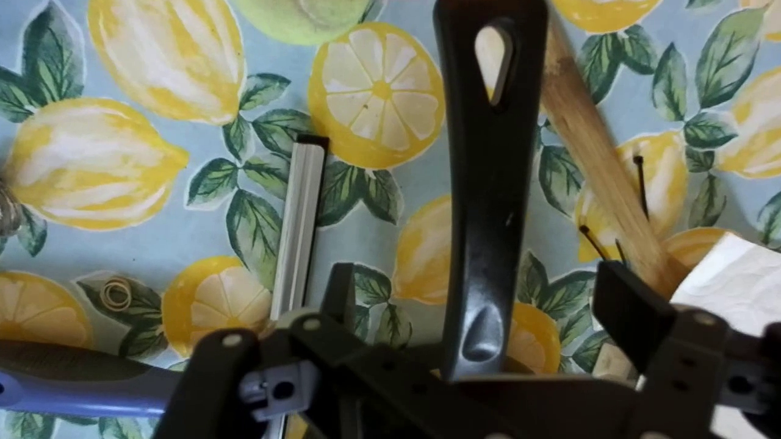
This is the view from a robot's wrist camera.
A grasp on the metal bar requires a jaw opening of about 2 centimetres.
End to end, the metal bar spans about 10 centimetres.
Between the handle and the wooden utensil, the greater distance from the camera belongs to the wooden utensil.
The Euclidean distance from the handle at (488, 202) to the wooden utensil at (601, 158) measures 15 centimetres.
